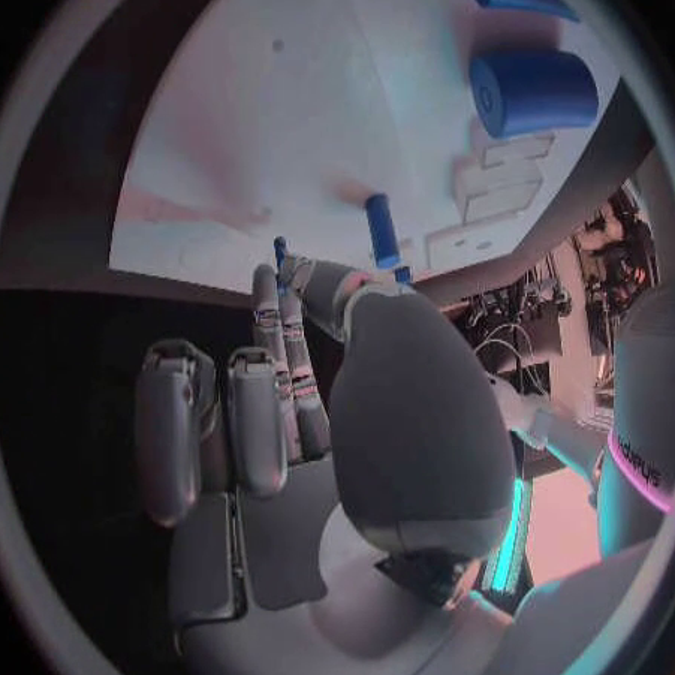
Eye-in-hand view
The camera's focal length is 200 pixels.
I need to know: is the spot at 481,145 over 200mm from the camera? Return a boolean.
false
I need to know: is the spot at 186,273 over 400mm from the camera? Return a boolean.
false
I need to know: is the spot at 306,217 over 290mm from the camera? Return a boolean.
false
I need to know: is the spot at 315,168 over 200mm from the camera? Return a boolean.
false
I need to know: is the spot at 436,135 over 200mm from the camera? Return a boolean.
false
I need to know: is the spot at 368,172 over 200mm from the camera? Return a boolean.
false
